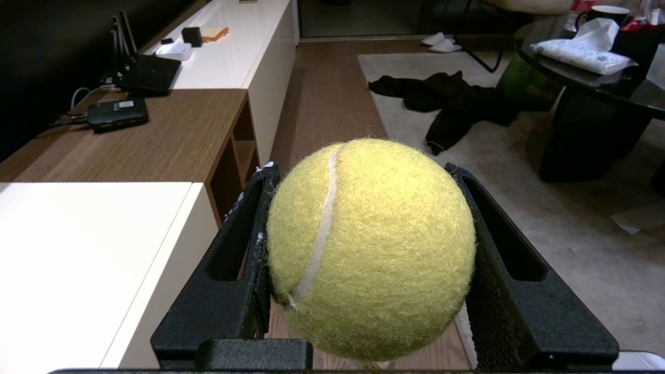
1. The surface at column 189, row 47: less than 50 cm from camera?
no
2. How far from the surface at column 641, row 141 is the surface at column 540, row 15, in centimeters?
Roughly 92.3 cm in a straight line.
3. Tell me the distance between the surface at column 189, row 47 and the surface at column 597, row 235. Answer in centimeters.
My estimate is 129.3 cm.
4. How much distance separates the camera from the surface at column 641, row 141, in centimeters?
The surface at column 641, row 141 sits about 131.5 cm away.
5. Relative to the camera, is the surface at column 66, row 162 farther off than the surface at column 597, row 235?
no
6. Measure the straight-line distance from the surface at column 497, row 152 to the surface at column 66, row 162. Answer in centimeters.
About 131.4 cm apart.
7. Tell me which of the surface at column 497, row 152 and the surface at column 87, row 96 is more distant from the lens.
The surface at column 497, row 152, it's more distant.
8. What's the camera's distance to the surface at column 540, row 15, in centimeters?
The depth is 182.9 cm.
